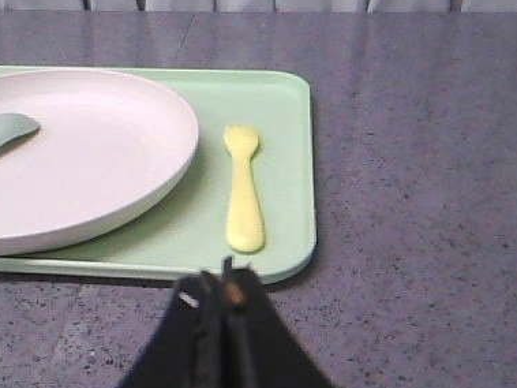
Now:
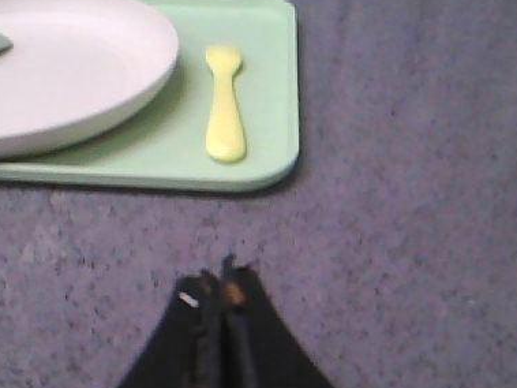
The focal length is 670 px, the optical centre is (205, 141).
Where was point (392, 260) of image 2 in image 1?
[407, 360]
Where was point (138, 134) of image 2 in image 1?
[161, 223]
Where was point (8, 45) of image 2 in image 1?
[36, 129]
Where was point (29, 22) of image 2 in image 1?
[55, 104]
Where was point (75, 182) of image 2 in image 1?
[102, 276]
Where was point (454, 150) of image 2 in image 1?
[467, 239]
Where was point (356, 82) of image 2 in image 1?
[370, 164]
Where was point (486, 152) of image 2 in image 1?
[498, 240]
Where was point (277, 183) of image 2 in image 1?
[295, 275]
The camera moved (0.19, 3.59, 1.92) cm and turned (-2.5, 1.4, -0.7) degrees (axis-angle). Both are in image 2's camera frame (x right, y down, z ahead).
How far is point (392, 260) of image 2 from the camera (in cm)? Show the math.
Same point in image 1: (407, 360)
Lens distortion: small
Without the rotation = (407, 360) rotated by (2.5, -1.4, 0.7) degrees = (384, 329)
Disparity in y = 329 - 260 = 69 px
Pixels from centre = 329 - 141 = 188 px
Depth = (focal length × move down - pixels from centre × move ahead) / disparity = (670 × 3.59 - 188 × 1.92) / 69 = (2405.3 - 360.96) / 69 = 2044.34 / 69 = 29.6 cm
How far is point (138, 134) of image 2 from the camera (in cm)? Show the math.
Same point in image 1: (161, 223)
Lens distortion: small
Without the rotation = (161, 223) rotated by (2.5, -1.4, 0.7) degrees = (144, 193)
Disparity in y = 193 - 134 = 59 px
Pixels from centre = 193 - 141 = 52 px
Depth = (focal length × move down - pixels from centre × move ahead) / disparity = (670 × 3.59 - 52 × 1.92) / 59 = (2405.3 - 99.84) / 59 = 2305.46 / 59 = 39.1 cm
